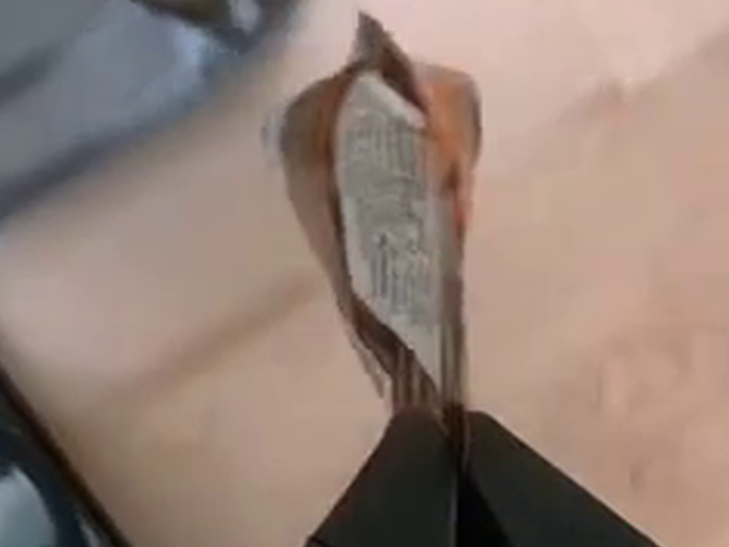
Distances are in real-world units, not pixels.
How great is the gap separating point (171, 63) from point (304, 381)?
4.20 inches

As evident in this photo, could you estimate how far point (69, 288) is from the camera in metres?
0.309

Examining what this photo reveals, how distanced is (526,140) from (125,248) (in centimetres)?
12.9

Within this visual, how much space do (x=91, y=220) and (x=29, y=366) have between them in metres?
0.050

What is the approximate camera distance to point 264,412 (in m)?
0.319

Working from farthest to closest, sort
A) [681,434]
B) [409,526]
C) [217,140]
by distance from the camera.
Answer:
[681,434]
[217,140]
[409,526]

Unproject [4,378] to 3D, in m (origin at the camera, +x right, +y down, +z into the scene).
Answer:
(-0.113, 0.033, 0.309)

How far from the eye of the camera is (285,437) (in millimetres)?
321

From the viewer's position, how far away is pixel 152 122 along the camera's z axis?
0.999 ft

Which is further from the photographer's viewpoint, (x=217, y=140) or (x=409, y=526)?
(x=217, y=140)

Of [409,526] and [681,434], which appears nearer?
[409,526]

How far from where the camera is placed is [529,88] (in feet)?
1.031

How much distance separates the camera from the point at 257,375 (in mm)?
318

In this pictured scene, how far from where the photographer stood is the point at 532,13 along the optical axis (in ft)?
1.022

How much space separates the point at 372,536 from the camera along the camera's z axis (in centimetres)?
7.5

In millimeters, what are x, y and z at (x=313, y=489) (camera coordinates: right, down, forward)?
(-17, 71, 324)

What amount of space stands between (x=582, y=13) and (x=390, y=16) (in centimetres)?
6.0

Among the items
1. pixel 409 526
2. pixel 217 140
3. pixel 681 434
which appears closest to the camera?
pixel 409 526

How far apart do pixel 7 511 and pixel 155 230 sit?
0.311 ft

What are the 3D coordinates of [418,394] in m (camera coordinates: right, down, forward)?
(0.006, 0.014, 0.113)

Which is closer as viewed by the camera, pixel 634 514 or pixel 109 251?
pixel 109 251

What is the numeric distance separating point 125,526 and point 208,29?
0.159 metres

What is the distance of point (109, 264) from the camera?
0.309 meters
